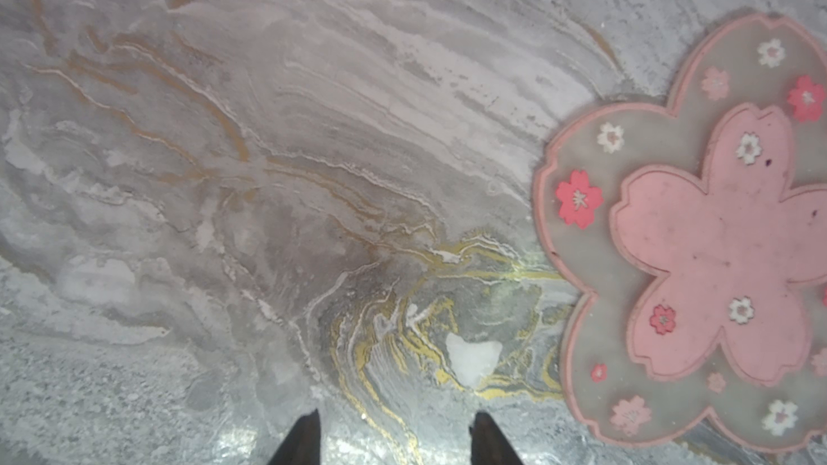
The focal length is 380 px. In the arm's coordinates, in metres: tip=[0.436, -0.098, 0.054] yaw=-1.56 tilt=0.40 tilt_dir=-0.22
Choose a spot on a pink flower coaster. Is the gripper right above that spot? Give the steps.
Pink flower coaster: at (732, 224)
Where the gripper would land: (381, 359)
Offset right in the picture: about 0.130 m
Offset up in the picture: about 0.044 m
Picture right, in the arm's axes = (cos(yaw), sin(yaw)) = (cos(-1.56), sin(-1.56)) = (0.011, -1.000)
Picture up, in the arm's axes = (-sin(yaw), cos(yaw)) = (1.000, 0.011)
Move = offset right * picture right + offset up * picture up = 0.130 * (0.011, -1.000) + 0.044 * (1.000, 0.011) = (0.045, -0.130) m
Goal = tip + move = (0.436, -0.098) + (0.045, -0.130) = (0.481, -0.228) m
Length of the move = sqrt(0.045^2 + (-0.130)^2) = 0.138 m
Lined up (within 0.02 m)? 0.138 >= 0.02, so no
